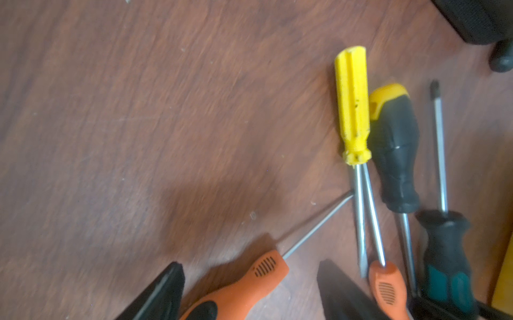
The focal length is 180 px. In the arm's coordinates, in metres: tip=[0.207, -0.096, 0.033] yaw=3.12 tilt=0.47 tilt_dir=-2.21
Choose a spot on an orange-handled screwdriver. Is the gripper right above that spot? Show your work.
Orange-handled screwdriver: at (250, 285)
Where the gripper would land: (242, 241)
Gap right in the picture ~ 0.001 m
Gap up in the picture ~ -0.019 m
Picture right, in the arm's axes = (cos(yaw), sin(yaw)) = (cos(3.12), sin(3.12)) = (-1.000, 0.022)
Picture up, in the arm's axes = (-sin(yaw), cos(yaw)) = (-0.022, -1.000)
Move = gap right * picture right + gap up * picture up = 0.001 * (-1.000, 0.022) + (-0.019) * (-0.022, -1.000) = (-0.001, 0.019) m
Target = tip + move = (0.207, -0.096) + (-0.001, 0.019) = (0.206, -0.077) m
Distance to move = sqrt((-0.001)**2 + 0.019**2) = 0.019 m
Lined up (within 0.02 m)? 0.019 < 0.02, so yes
